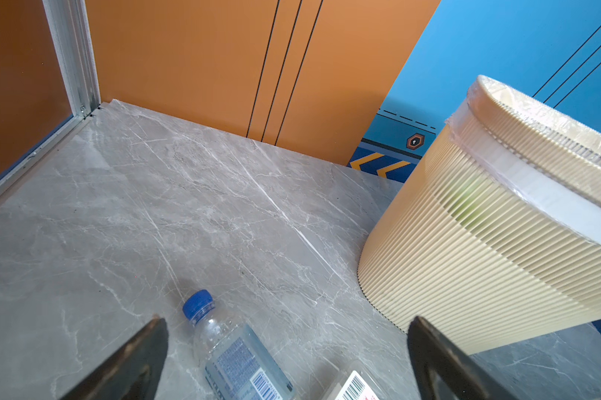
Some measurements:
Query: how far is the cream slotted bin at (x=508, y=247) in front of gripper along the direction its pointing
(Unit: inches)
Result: 5.1 in
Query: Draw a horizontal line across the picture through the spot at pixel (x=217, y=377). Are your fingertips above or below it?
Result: above
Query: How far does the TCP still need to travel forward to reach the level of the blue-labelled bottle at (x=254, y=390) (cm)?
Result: 6.8 cm
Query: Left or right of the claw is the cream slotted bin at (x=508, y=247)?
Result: right
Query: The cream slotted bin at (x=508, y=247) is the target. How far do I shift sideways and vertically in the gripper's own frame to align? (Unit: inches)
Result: 8.6 in to the right, then 2.7 in down
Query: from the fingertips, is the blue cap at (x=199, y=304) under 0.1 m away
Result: no
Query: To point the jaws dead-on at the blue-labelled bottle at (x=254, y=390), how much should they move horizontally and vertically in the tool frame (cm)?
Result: 3.0 cm to the left, then 17.3 cm down
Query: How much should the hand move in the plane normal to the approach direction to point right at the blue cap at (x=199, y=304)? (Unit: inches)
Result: 3.8 in to the left, then 5.7 in down
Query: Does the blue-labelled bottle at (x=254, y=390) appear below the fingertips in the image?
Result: yes
